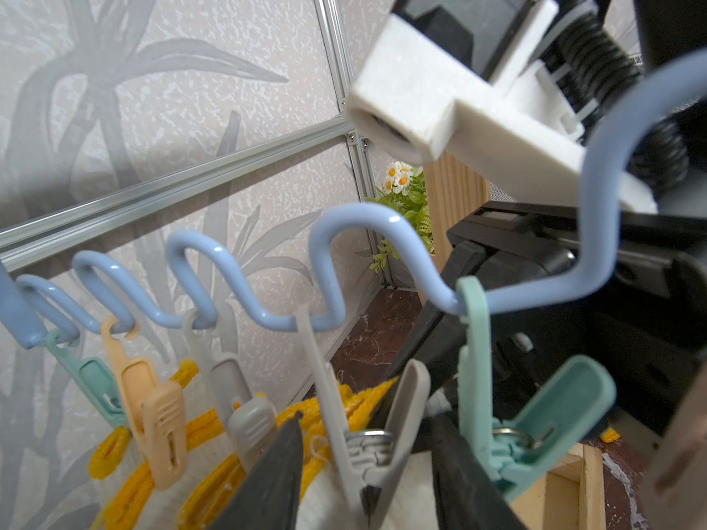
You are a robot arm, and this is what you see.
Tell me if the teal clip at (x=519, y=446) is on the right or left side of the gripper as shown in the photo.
right
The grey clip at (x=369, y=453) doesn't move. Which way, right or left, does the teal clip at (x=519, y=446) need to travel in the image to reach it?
left
